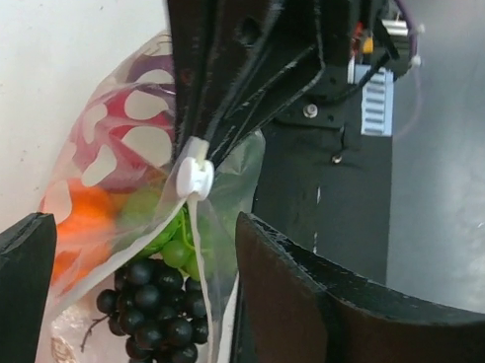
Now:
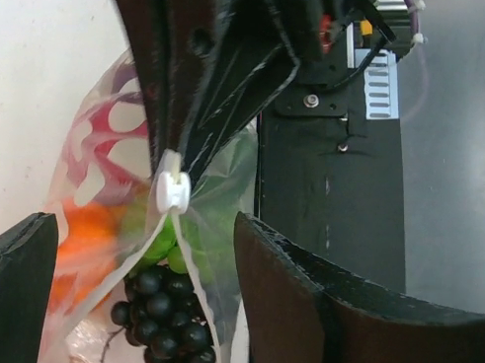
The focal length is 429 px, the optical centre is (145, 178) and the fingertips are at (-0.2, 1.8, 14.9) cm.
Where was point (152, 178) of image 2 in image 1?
[172, 164]
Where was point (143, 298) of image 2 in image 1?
[132, 288]
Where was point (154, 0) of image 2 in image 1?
out of view
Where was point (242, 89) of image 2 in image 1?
[270, 85]
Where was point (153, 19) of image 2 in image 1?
[201, 4]
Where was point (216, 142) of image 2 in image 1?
[236, 135]
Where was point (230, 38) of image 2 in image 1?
[273, 33]
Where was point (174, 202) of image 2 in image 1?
[195, 188]
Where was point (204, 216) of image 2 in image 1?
[215, 209]
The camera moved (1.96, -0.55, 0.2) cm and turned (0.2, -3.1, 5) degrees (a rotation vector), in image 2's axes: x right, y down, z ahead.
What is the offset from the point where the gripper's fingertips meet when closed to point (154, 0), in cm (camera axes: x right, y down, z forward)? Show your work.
Match in image 1: out of view, so can't triangulate
Estimated depth ≈ 13.8 cm
Right of the camera = (x − centre x) × depth ÷ focal length = (154 − 145) × 13.8 ÷ 429 = 0.3 cm
Down from the camera = (y − centre y) × depth ÷ focal length = (0 − 178) × 13.8 ÷ 429 = -5.7 cm
From the fingertips = (right, down, depth) − fingertips = (0.3, -5.7, 13.8) − (-0.2, 1.8, 14.9) = (0.5, -7.5, -1.1) cm
If I closed now, would that point be between the fingertips? no
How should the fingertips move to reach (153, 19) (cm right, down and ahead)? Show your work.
Match in image 1: (201, 4)
Lens distortion: small
With the camera's turn undone = (201, 4) rotated by (-0.2, 3.1, -5) degrees = (209, -1)
Disparity in x = 209 − 153 = 56 px
Pixels from centre = 209 − 145 = 64 px
Depth = (focal length × move right − pixels from centre × move ahead) ÷ disparity = (429 × 1.96 − 64 × 0.2) ÷ 56 = (840.84 − 12.8) ÷ 56 = 828.04 ÷ 56 = 14.8 cm
Right of the camera = (x − centre x) × depth ÷ focal length = (153 − 145) × 14.8 ÷ 429 = 0.3 cm
Down from the camera = (y − centre y) × depth ÷ focal length = (19 − 178) × 14.8 ÷ 429 = -5.5 cm
From the fingertips = (right, down, depth) − fingertips = (0.3, -5.5, 14.8) − (-0.2, 1.8, 14.9) = (0.5, -7.3, -0.1) cm
If I closed now, would that point be between the fingertips? no
